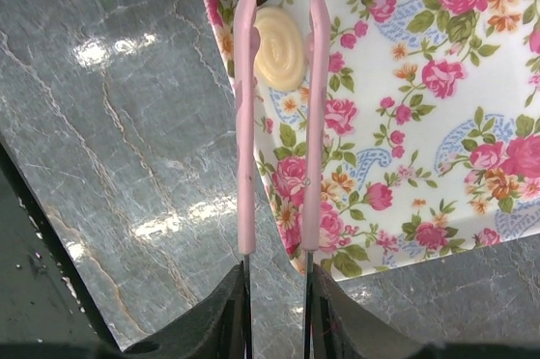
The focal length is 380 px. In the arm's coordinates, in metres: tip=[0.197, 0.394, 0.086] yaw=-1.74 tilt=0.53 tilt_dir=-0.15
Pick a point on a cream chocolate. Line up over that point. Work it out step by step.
Cream chocolate: pixel (278, 34)
Going straight down, the gripper lands at: (281, 229)
Error right in the image ≈ 0.000 m
Error up in the image ≈ 0.093 m
Image right, in the arm's axes = (cos(yaw), sin(yaw)) = (cos(-1.74), sin(-1.74)) = (-0.168, -0.986)
Image up, in the arm's axes = (-sin(yaw), cos(yaw)) = (0.986, -0.168)
Move = error right × image right + error up × image up = 0.000 × (-0.168, -0.986) + 0.093 × (0.986, -0.168) = (0.092, -0.016) m
Target = tip + move = (0.197, 0.394) + (0.092, -0.016) = (0.289, 0.378) m
Length of the move = √(0.092² + (-0.016)²) = 0.093 m
Lined up already (within 0.02 m)? 0.093 ≥ 0.02, so no
